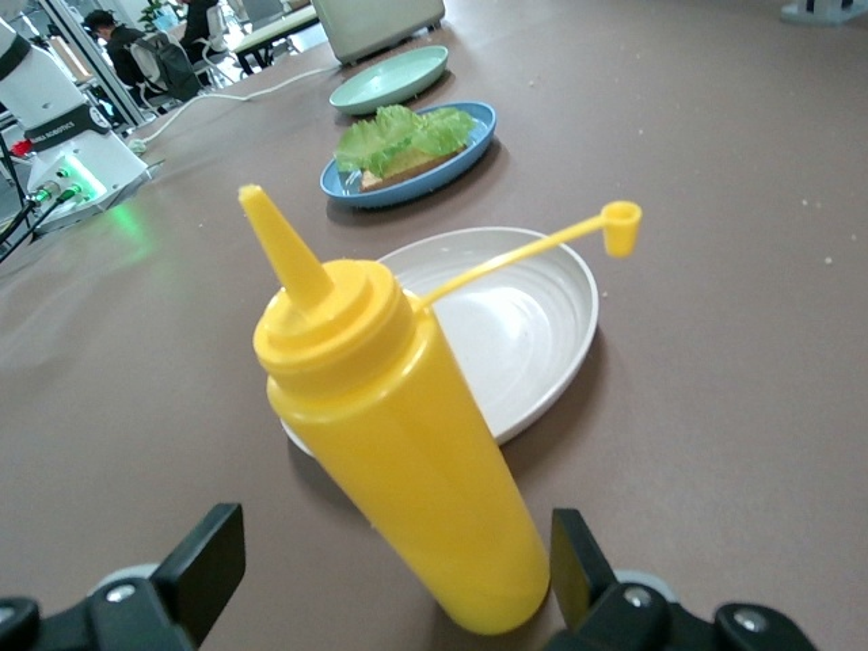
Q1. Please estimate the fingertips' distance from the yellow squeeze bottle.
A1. 6.9 centimetres.

